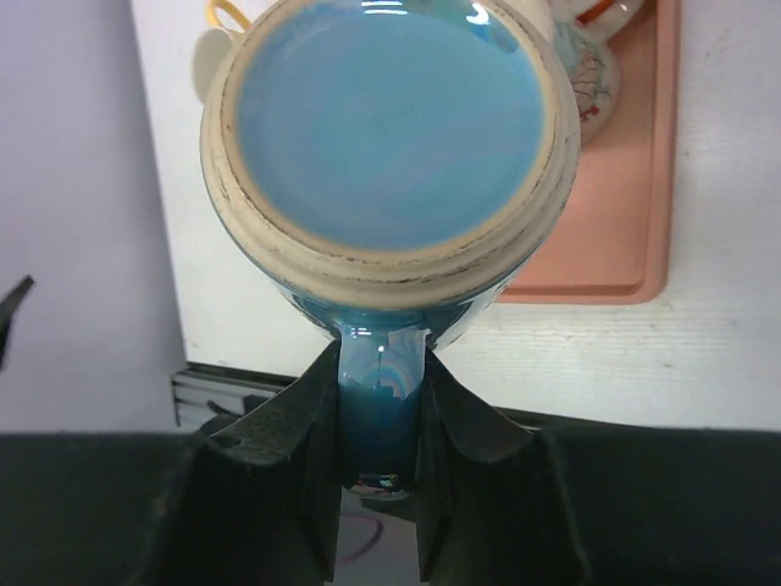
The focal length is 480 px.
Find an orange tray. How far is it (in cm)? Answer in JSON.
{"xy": [605, 253], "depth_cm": 38.6}
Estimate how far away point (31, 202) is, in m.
0.65
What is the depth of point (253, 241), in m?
0.10
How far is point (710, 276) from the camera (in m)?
0.36
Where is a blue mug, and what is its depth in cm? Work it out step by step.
Position in the image: (392, 141)
Edges: (202, 123), (503, 286)
Span in the image = √((503 - 202)² + (286 - 123)²) = 342 px
Actual span ≈ 7.2 cm
Depth = focal length × actual span / span in the image = 480 × 7.2 / 342 = 10.1 cm
